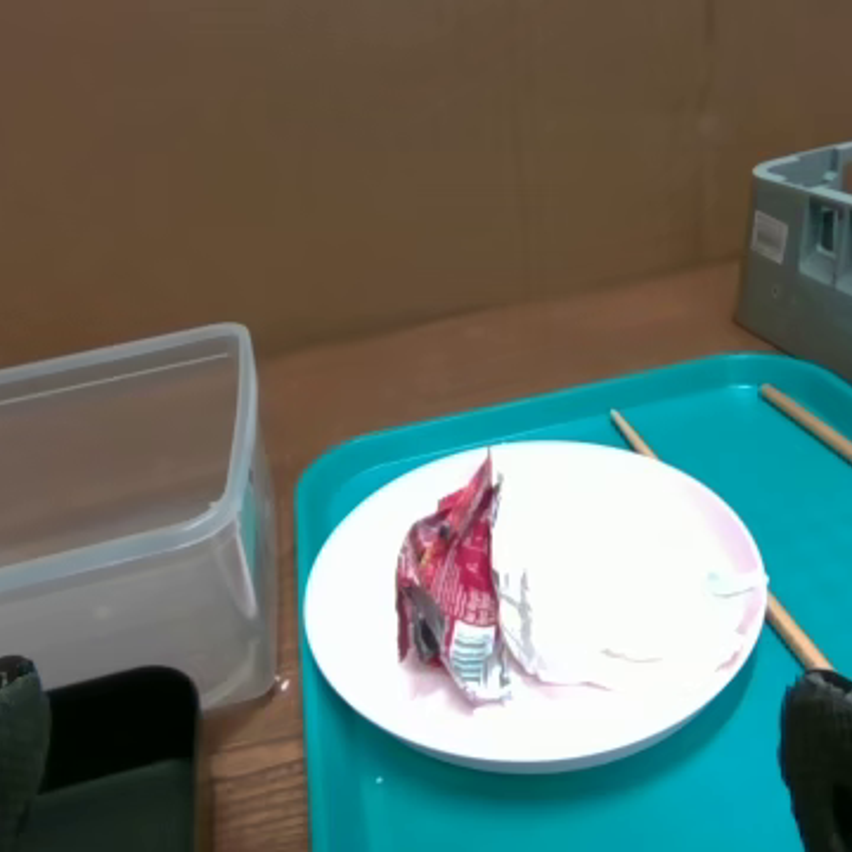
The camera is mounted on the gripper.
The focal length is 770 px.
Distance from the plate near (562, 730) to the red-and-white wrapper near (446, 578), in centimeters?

Roughly 6.6 cm.

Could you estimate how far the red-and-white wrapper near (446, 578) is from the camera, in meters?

About 0.282 m from the camera.

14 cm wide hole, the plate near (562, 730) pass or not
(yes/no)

No

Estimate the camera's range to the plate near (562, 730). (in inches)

Maybe 10.6 in.

